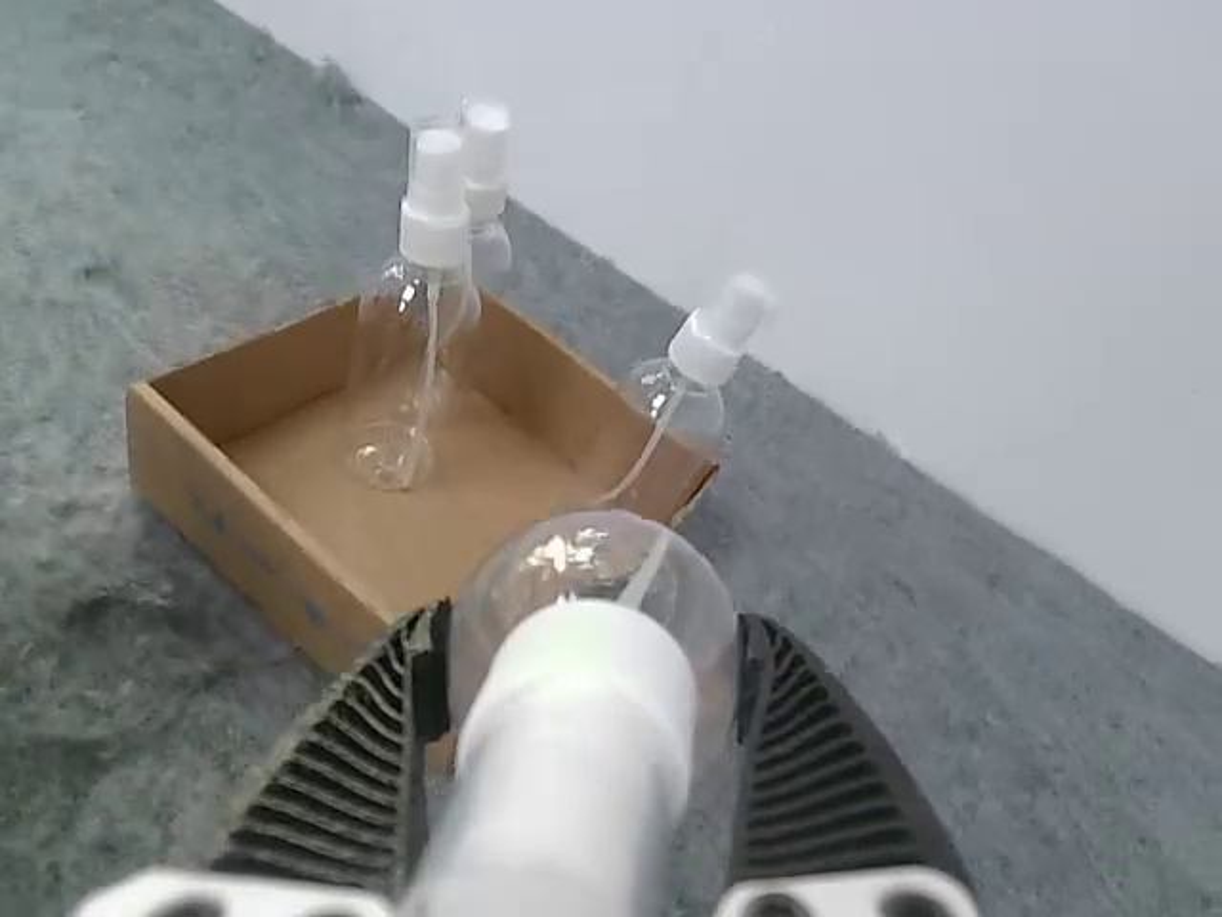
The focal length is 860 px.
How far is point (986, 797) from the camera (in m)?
0.412
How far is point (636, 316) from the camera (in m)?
0.577
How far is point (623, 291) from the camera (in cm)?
60.0
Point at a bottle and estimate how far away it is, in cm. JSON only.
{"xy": [413, 306], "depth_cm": 34.9}
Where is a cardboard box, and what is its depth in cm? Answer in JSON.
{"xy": [235, 434], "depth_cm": 38.9}
